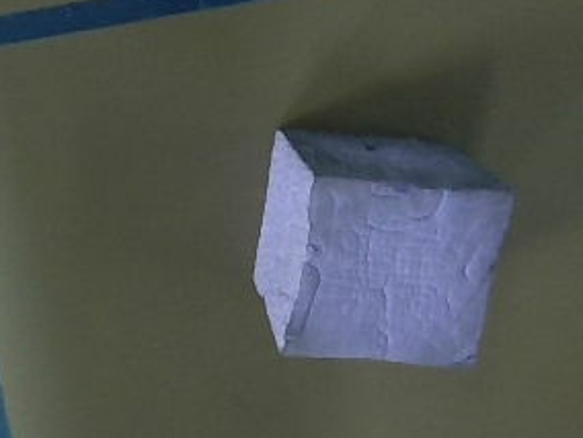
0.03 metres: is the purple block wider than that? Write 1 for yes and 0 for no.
1

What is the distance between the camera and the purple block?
0.298 metres

